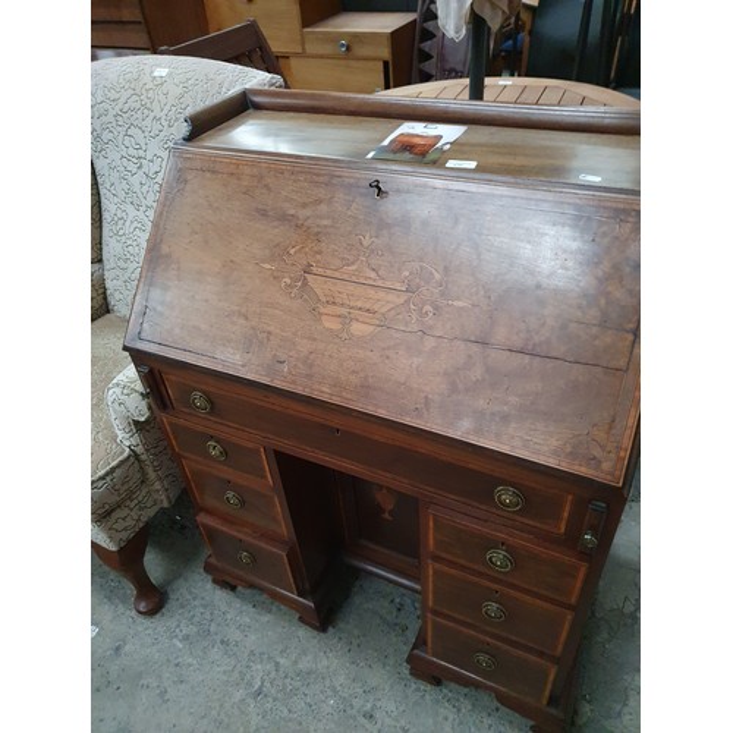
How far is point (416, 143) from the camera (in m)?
1.01
